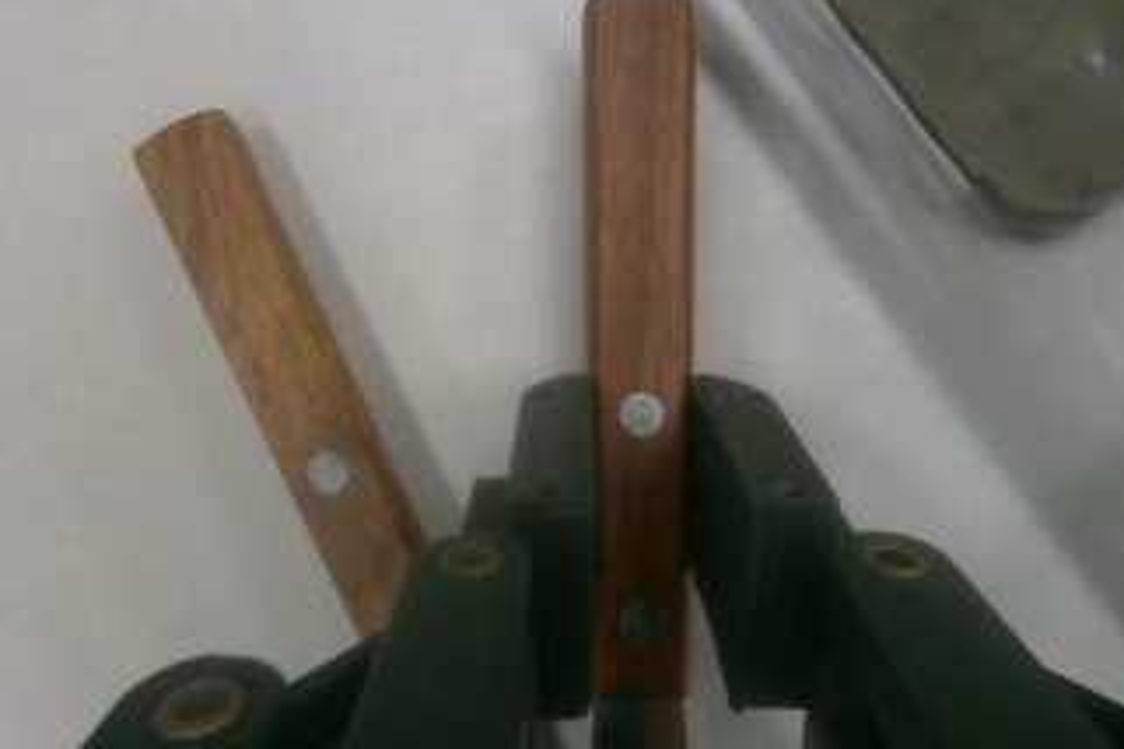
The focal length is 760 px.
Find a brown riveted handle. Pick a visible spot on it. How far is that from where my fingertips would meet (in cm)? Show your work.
Where the fingertips would meet: at (633, 429), depth ≈ 11.2 cm
Brown riveted handle: at (194, 162), depth ≈ 11.5 cm
Ahead = object depth - fingertip depth = 11.5 - 11.2 = 0.3 cm
Right of the fingertips ≈ -6.6 cm
Down from the fingertips ≈ -4.0 cm
Straight-line distance = √(ahead² + right² + down²) = √(0.3² + (-6.6)² + (-4.0)²) = 7.7 cm
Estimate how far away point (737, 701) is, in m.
0.07
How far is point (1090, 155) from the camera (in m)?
0.10
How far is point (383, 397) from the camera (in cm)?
12.1
